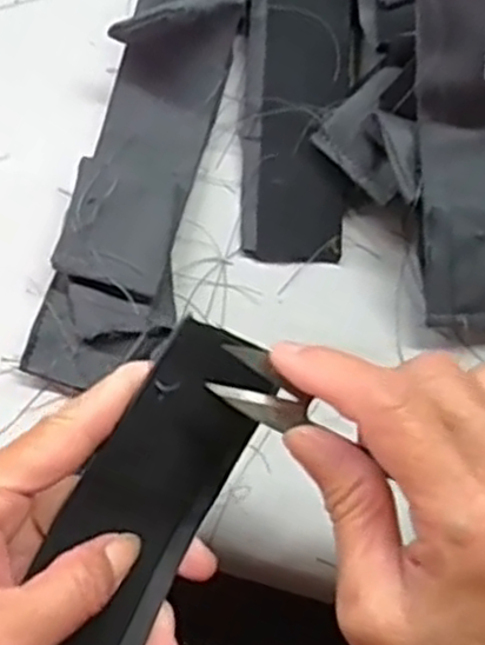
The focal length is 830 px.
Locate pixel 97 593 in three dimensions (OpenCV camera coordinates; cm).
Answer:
(-4.4, 8.3, 25.5)

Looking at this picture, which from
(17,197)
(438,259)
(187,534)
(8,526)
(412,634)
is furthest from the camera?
(17,197)

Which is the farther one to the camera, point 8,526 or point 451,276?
point 451,276

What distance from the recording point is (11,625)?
0.23 meters

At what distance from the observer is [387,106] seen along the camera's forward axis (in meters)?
0.35

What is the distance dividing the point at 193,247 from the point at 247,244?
0.079ft

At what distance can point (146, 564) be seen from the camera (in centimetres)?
28.3

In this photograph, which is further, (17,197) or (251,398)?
(17,197)

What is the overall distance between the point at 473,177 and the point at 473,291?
47 millimetres

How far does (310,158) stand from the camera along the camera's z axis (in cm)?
36.8

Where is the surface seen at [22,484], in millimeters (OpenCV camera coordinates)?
(-65, 48, 250)

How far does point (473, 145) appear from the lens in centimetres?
33.4

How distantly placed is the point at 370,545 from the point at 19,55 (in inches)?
11.09

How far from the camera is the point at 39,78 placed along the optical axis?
0.39m

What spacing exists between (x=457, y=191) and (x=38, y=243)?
180 millimetres

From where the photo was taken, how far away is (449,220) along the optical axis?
1.087 ft

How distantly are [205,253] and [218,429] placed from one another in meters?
0.11

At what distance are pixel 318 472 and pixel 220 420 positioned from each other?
0.167 feet

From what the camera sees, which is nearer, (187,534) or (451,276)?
(187,534)

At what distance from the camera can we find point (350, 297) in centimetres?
36.3

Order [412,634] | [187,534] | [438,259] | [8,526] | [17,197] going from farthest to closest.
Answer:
[17,197]
[438,259]
[187,534]
[8,526]
[412,634]

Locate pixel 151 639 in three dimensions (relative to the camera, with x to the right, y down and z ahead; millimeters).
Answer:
(-31, 106, 280)

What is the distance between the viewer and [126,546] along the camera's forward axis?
277 mm
